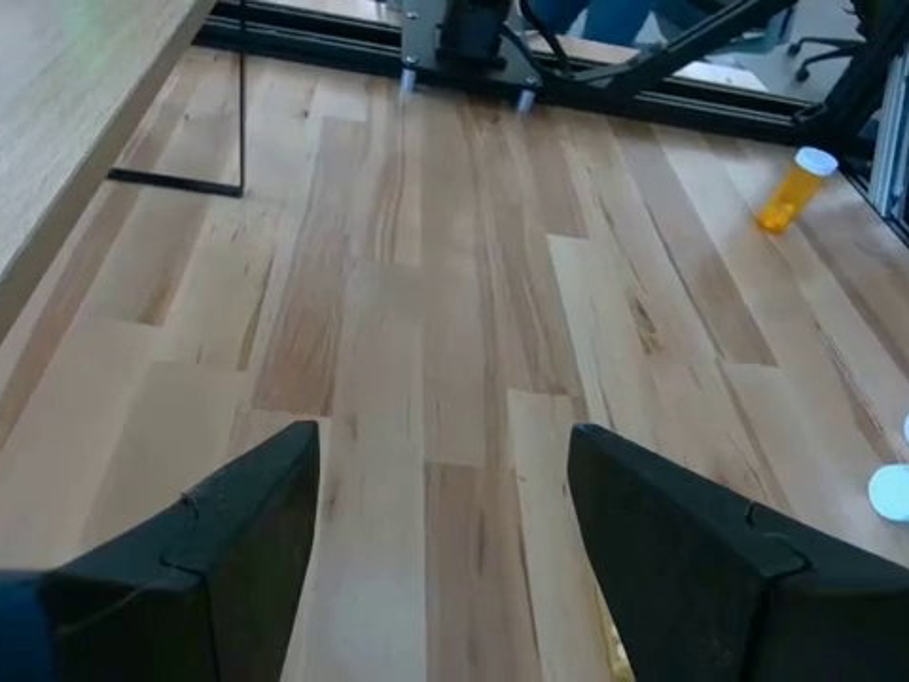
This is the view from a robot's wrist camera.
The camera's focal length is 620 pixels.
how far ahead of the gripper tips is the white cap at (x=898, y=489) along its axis Close to 15.7 centimetres.
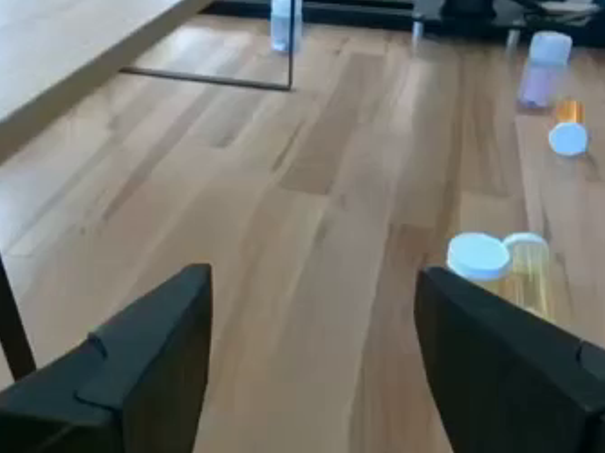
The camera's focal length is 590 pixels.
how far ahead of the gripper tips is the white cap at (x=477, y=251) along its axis Close to 13.7 centimetres.
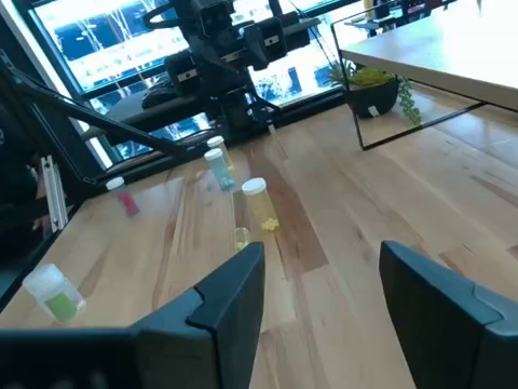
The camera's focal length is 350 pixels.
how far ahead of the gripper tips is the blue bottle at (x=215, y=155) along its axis Close to 42.0 centimetres.
